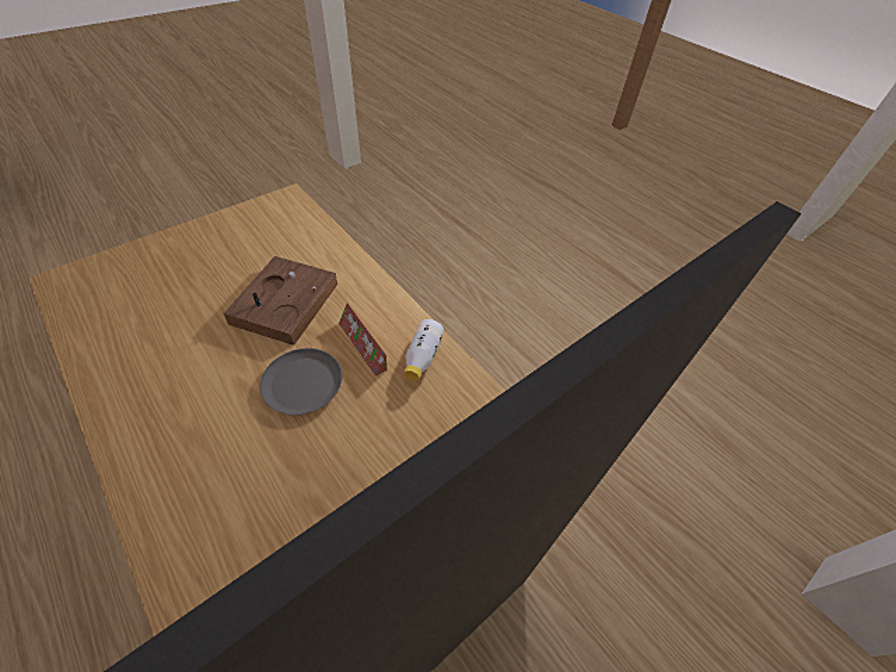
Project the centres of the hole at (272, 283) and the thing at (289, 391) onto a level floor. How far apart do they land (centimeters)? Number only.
24
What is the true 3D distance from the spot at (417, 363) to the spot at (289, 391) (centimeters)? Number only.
23
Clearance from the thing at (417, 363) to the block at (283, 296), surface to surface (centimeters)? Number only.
21
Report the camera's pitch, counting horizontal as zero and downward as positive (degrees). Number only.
51
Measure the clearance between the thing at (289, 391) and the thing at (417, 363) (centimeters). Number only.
11
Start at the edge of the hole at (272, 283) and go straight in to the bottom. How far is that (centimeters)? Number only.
1
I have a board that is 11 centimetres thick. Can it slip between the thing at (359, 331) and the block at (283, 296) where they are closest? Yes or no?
no
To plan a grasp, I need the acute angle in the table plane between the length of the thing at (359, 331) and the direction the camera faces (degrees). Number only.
38
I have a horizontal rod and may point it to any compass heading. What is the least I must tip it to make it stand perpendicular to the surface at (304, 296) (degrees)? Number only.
89
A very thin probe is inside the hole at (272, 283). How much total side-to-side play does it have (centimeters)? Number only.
5
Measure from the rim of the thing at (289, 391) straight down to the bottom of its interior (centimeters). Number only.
1
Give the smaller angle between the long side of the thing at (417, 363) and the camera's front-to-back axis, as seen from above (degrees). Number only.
13
